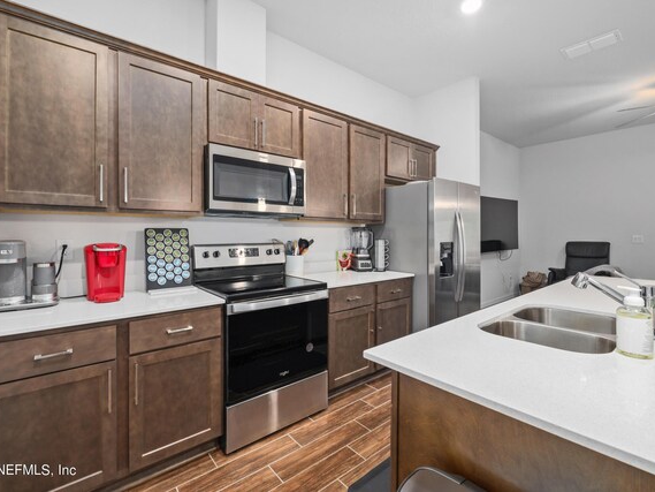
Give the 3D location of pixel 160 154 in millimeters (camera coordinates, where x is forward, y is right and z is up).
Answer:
(1885, -992, 539)

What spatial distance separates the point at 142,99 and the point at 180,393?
5.41 ft

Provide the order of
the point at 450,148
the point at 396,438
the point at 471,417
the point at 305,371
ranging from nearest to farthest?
1. the point at 471,417
2. the point at 396,438
3. the point at 305,371
4. the point at 450,148

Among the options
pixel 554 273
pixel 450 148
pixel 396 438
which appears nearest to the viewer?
pixel 396 438

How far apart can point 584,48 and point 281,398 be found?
158 inches

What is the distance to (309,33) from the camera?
285 centimetres

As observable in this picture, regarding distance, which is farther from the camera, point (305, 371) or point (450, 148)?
point (450, 148)

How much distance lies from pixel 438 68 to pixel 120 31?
2.95 metres

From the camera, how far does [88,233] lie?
74.0 inches

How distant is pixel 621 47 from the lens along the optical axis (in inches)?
121

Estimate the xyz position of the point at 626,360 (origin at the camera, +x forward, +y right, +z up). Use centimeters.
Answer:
(102, 92, -35)

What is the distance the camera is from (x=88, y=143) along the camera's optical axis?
5.44 feet

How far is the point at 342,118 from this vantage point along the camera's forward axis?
287 cm

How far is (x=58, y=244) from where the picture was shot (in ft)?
5.85

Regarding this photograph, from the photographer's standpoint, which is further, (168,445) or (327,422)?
(327,422)

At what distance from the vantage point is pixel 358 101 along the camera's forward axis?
11.8 feet

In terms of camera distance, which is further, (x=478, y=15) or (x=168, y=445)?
(x=478, y=15)

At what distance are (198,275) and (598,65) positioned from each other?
4.34m

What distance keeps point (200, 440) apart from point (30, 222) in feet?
4.94

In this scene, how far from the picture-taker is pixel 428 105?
4.14 m

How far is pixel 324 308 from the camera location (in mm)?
2278

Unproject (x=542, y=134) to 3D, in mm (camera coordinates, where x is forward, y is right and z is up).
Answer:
(5561, 3608, 1878)

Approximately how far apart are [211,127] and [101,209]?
0.82 m
